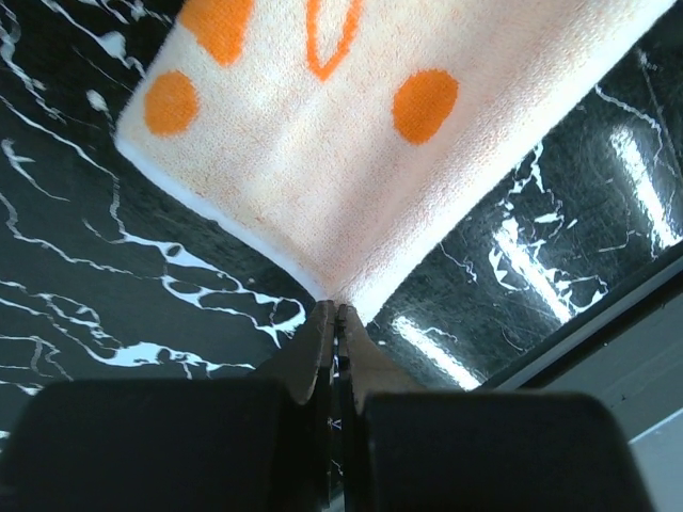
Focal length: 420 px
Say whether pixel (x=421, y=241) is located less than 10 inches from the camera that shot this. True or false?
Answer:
true
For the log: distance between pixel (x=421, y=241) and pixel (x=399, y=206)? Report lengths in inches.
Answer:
around 0.6 inches
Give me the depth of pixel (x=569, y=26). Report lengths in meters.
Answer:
around 0.133 meters
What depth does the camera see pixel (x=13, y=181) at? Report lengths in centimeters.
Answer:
around 15.9 centimeters
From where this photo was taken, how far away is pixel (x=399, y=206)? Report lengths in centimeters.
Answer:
around 15.7 centimeters
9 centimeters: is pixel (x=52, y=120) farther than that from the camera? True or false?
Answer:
true
